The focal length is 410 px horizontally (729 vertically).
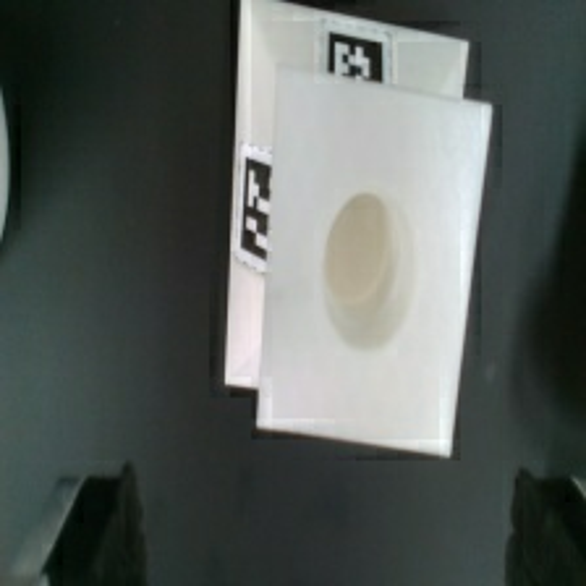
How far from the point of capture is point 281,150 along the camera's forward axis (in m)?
0.11

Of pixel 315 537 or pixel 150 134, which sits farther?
pixel 315 537

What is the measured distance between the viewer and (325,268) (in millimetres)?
113

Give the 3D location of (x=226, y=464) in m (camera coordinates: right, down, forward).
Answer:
(-0.032, 0.045, 0.186)

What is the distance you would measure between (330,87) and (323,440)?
4.20 inches

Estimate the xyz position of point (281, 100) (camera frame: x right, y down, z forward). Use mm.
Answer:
(-4, -27, 104)

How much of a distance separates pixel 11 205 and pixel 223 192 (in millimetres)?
85

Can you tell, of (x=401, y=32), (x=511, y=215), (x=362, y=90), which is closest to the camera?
(x=362, y=90)

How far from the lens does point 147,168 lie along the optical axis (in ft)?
0.55

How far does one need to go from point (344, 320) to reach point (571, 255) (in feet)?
0.40

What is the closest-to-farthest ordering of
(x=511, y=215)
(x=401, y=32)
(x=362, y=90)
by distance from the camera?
(x=362, y=90) < (x=401, y=32) < (x=511, y=215)

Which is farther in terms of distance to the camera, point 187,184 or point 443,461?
point 443,461

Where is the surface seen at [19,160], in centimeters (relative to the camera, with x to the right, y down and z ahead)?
(-11.1, -2.9, 16.5)

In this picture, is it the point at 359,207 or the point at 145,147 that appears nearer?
the point at 359,207

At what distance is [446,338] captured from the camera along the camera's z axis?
113 mm

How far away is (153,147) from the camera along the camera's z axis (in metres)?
0.17

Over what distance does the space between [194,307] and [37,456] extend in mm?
79

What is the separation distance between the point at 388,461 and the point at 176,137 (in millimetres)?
122

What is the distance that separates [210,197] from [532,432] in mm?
157

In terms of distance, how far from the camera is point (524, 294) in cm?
18.2

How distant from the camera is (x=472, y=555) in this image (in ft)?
0.65

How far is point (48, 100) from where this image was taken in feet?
0.53

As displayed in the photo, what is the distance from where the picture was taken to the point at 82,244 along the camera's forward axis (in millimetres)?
170
